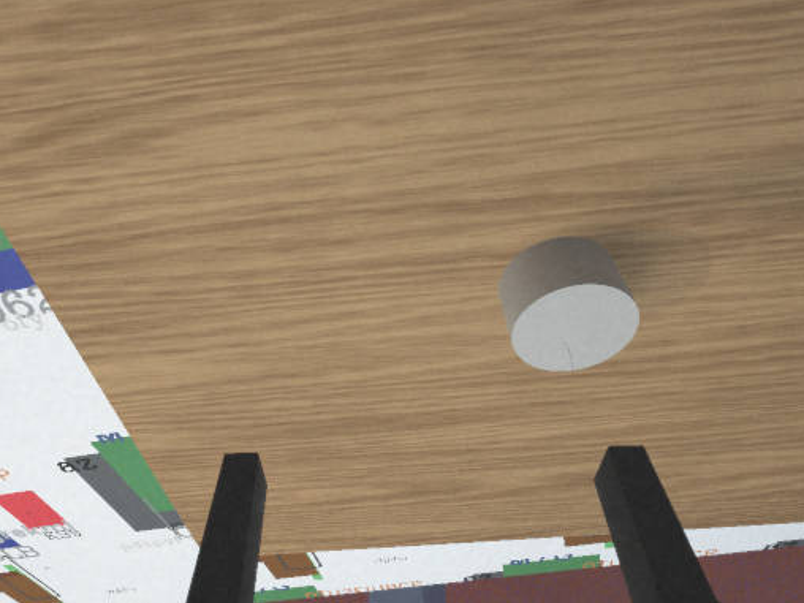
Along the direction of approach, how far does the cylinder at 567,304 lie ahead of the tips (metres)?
0.059 m
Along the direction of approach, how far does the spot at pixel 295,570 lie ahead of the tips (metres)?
0.074 m
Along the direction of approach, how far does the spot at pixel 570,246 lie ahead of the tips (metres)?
0.076 m
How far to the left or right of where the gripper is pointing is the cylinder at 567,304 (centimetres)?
right: 4.5 cm
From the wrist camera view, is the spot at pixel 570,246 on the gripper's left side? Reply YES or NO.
NO
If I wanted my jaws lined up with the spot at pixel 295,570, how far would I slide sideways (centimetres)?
left: 4.8 cm
